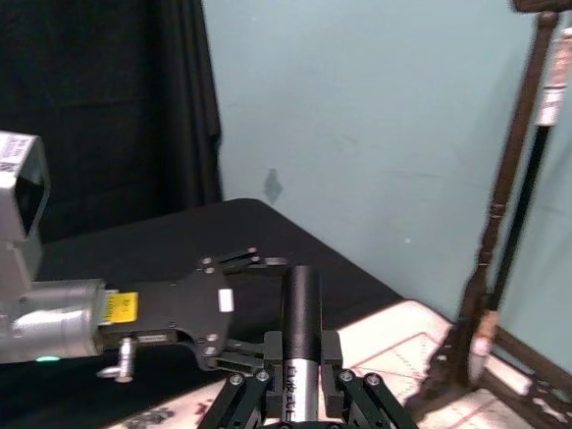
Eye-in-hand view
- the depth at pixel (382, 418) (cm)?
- 12.7 centimetres
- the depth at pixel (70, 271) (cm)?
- 57.1 centimetres
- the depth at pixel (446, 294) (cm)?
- 44.9 centimetres
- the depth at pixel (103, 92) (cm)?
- 83.5 centimetres
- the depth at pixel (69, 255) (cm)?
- 61.1 centimetres
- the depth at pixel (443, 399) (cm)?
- 34.1 centimetres
